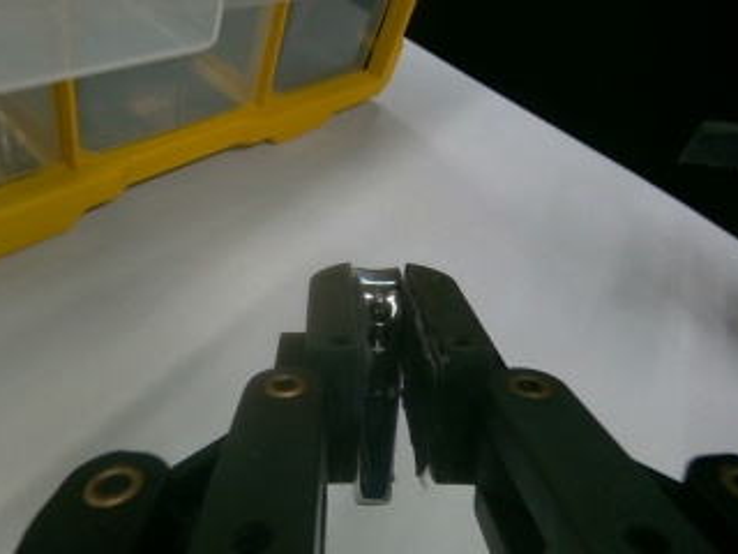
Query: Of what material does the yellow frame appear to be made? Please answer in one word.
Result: Plastic
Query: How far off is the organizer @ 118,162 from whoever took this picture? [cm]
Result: 22.7
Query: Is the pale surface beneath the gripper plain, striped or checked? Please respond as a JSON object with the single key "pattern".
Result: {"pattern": "plain"}
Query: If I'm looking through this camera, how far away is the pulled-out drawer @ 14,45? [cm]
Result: 8.9
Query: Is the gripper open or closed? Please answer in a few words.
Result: Closed around a shiny object
